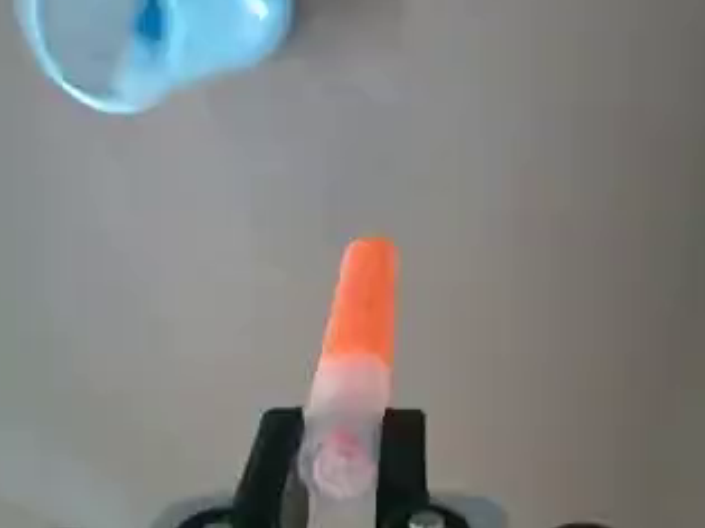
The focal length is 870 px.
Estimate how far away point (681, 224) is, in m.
0.402
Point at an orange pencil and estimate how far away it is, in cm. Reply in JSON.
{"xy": [352, 385], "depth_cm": 16.2}
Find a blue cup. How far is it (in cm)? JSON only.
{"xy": [133, 10], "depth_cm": 41.4}
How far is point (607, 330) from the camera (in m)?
0.432
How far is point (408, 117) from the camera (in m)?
0.446
